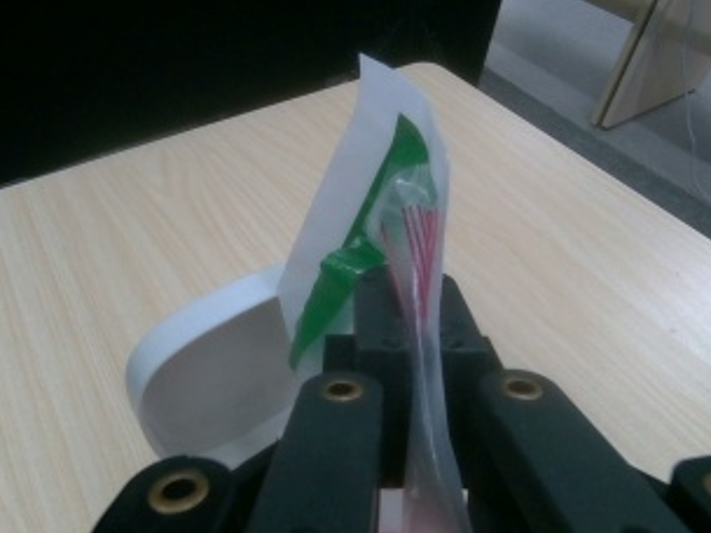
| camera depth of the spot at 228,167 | 0.46 m |
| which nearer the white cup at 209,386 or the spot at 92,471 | the white cup at 209,386 |
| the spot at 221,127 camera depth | 0.50 m |
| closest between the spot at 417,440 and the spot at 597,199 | the spot at 417,440 |
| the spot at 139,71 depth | 0.70 m |
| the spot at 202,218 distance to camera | 0.41 m |
